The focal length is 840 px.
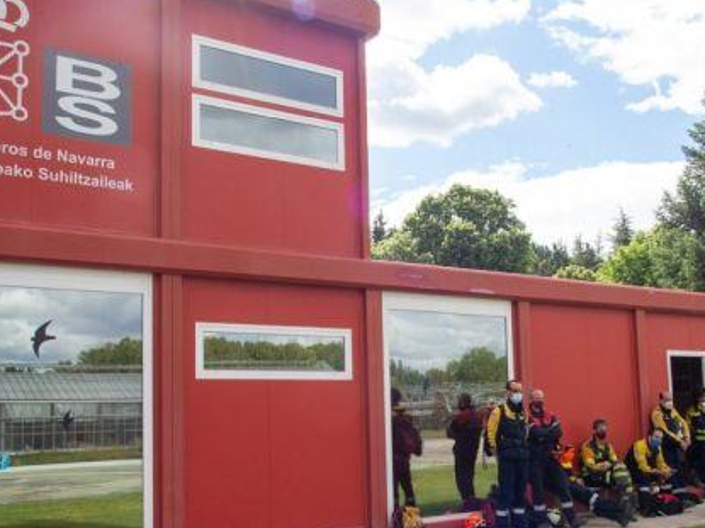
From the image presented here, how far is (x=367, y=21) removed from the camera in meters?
9.45

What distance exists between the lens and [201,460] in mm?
7584

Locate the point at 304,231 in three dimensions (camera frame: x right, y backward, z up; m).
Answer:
(-0.48, -8.71, 0.33)

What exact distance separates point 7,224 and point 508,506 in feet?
18.0

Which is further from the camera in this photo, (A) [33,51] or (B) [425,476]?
(B) [425,476]

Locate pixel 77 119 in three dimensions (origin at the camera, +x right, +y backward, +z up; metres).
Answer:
(-2.42, -7.67, 1.26)

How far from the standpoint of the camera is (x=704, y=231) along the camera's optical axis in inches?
923

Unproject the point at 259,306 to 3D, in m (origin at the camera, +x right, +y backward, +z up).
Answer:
(-0.90, -8.21, -0.42)

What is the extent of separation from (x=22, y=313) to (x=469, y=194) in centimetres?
3401

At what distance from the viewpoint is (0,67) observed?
7368 millimetres

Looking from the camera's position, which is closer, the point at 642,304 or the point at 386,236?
the point at 642,304

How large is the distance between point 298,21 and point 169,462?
476 centimetres

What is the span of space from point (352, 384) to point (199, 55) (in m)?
3.60

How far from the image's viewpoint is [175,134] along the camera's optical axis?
8.06 meters

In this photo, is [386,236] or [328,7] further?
[386,236]

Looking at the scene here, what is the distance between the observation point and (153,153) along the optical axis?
799 centimetres

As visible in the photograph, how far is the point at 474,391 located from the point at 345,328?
1876 mm

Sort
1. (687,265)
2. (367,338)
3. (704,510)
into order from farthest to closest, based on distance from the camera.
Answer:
(687,265), (704,510), (367,338)

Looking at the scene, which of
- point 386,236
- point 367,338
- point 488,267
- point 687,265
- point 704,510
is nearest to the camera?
point 367,338

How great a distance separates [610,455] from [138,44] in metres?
6.93

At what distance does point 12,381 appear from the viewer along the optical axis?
6.82 m

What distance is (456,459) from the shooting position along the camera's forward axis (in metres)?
9.31

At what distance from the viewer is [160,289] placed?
7645 mm
